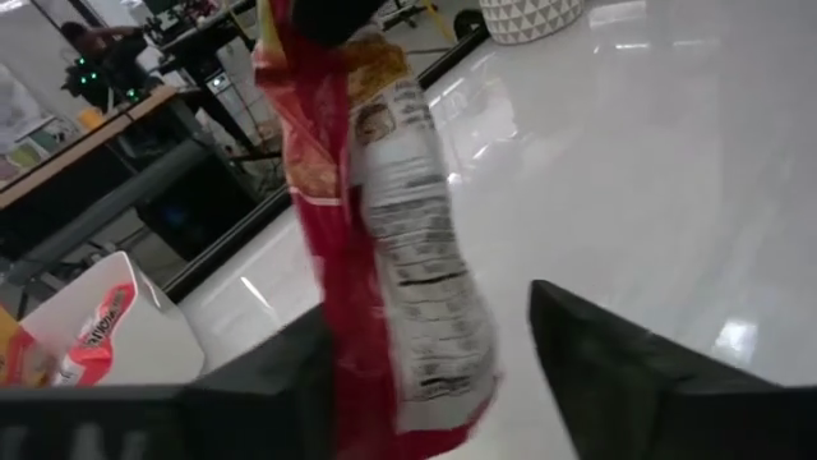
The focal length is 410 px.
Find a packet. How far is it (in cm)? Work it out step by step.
Pixel: (406, 317)
Edges: (306, 237), (450, 206)
Span in pixels = √((450 − 306)² + (237 − 206)²) = 147 px
Real span ≈ 3.0 cm
Distance = focal length × real span / span in pixels = 410 × 3.0 / 147 = 8.4 cm
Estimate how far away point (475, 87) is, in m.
0.510
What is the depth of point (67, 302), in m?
0.351
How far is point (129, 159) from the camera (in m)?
2.187
